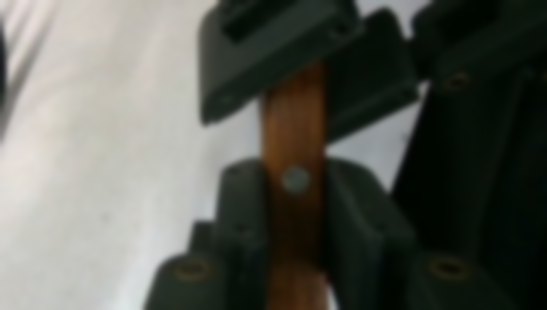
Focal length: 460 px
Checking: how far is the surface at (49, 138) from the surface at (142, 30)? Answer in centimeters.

~4.5 cm

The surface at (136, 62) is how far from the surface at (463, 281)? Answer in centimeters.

I'd say 11.8 cm.

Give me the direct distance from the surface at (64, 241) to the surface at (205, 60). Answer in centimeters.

About 8.2 cm apart.

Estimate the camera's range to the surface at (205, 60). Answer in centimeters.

Somewhere near 9.5 cm.

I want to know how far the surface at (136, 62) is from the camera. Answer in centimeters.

Somewhere near 14.5 cm.

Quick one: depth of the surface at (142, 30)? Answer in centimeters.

14.6 cm from the camera.

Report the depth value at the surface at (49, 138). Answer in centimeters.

That's 13.8 cm.

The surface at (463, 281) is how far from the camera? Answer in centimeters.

About 6.3 cm.

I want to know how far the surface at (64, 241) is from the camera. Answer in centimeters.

Looks like 13.9 cm.

